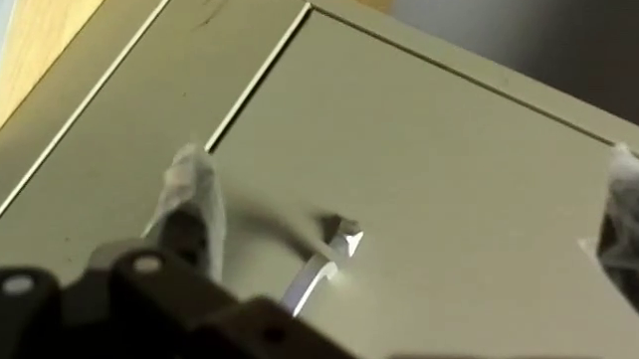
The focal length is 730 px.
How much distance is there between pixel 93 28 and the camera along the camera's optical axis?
1.547ft

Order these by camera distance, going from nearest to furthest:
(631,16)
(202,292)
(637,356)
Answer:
(202,292) < (637,356) < (631,16)

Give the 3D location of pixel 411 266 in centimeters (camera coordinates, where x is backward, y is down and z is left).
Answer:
(-39.9, 4.6, -4.8)

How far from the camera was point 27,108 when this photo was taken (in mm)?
455

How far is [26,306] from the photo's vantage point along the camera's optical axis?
3.99 inches

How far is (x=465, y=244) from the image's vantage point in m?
0.400

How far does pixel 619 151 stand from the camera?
40.7 centimetres

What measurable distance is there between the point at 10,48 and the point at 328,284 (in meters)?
0.238

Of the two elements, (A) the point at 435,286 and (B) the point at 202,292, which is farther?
(A) the point at 435,286

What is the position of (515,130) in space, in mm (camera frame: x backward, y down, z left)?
(-419, -28, -109)

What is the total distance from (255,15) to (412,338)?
22.0 centimetres

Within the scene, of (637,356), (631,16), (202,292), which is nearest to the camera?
(202,292)

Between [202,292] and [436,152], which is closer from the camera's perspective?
[202,292]

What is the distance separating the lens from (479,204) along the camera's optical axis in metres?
0.407

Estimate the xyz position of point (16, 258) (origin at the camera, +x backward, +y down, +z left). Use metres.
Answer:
(-0.417, 0.046, 0.177)

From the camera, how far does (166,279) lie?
0.111 m

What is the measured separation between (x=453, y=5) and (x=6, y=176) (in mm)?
1118

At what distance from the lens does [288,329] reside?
3.72 inches

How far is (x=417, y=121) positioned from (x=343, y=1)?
9.6cm

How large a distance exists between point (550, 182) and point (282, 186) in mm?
147

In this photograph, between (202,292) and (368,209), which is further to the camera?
(368,209)

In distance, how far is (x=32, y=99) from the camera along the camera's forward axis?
1.499ft

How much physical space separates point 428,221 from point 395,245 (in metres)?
0.022
